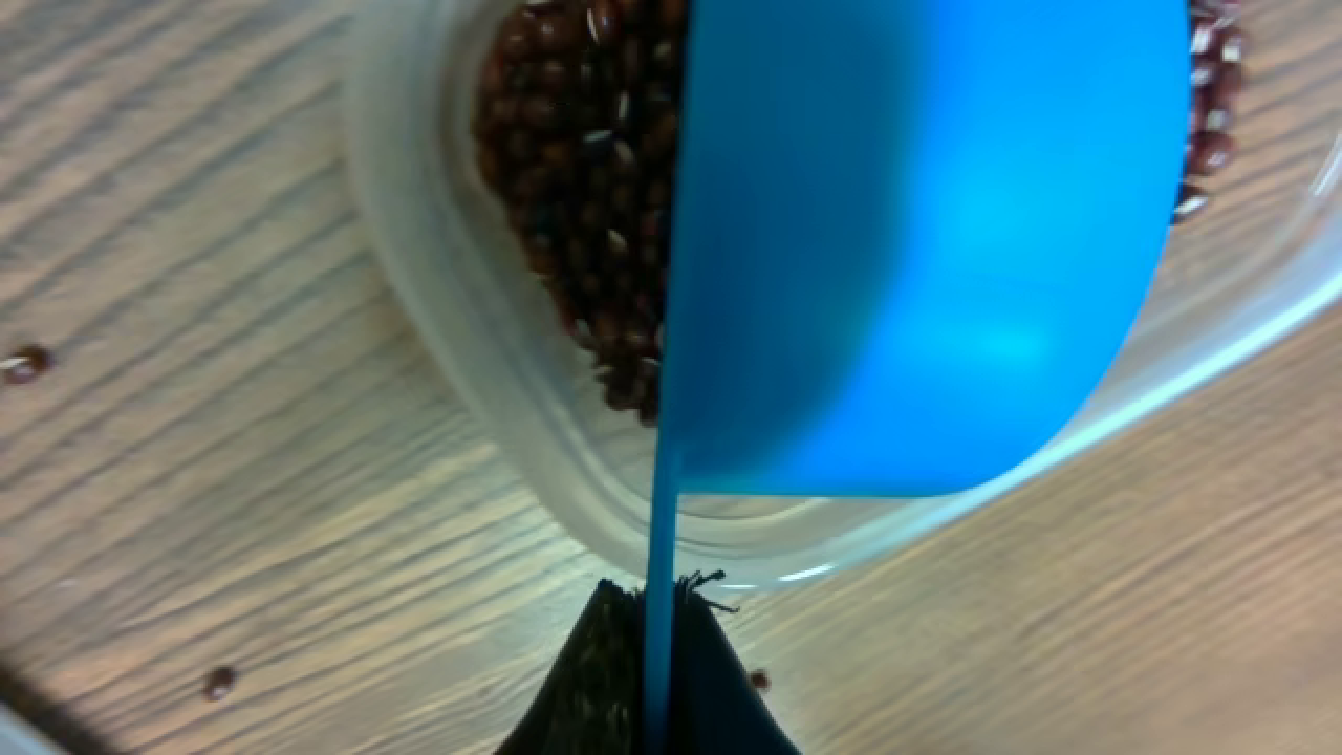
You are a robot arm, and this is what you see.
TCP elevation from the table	86 mm
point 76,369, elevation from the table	0 mm
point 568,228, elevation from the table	33 mm
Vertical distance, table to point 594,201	34 mm
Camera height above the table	158 mm
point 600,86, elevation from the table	29 mm
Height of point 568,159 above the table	31 mm
